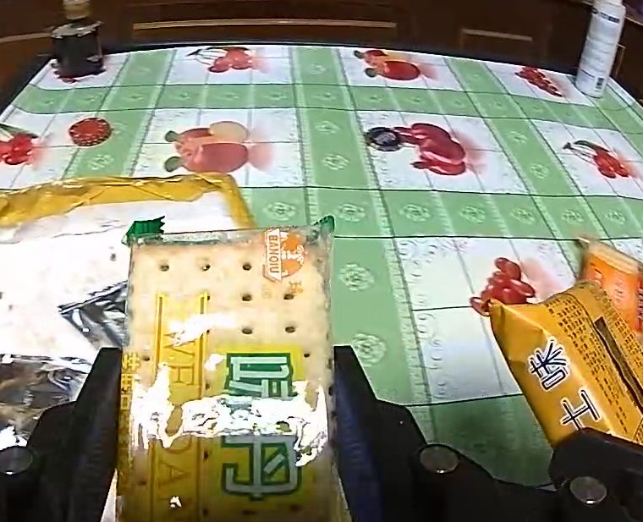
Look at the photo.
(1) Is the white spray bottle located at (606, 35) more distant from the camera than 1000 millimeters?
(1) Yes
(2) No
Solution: (2) No
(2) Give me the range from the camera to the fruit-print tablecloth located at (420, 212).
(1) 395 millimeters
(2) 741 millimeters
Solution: (1) 395 millimeters
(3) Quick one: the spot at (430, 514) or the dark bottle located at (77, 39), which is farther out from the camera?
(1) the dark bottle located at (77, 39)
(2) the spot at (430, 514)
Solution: (1) the dark bottle located at (77, 39)
